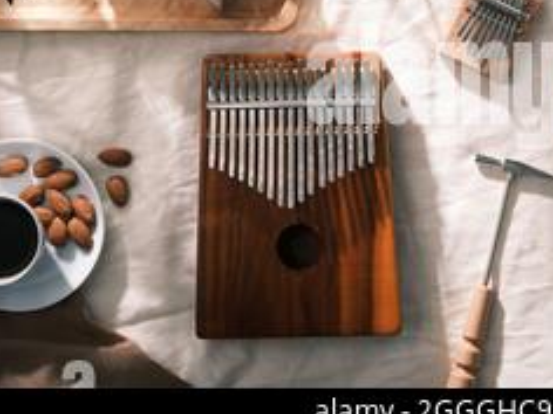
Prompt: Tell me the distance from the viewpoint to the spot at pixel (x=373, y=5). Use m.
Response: About 1.052 m.

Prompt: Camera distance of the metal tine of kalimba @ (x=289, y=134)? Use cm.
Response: About 101.9 cm.

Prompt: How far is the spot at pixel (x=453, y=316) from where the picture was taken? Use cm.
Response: About 104.7 cm.

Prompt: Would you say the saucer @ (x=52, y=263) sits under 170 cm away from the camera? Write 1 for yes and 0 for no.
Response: 1

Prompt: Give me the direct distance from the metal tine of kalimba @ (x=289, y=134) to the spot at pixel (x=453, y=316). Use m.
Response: About 0.162 m.

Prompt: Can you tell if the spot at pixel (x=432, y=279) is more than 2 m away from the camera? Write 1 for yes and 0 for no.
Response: 0

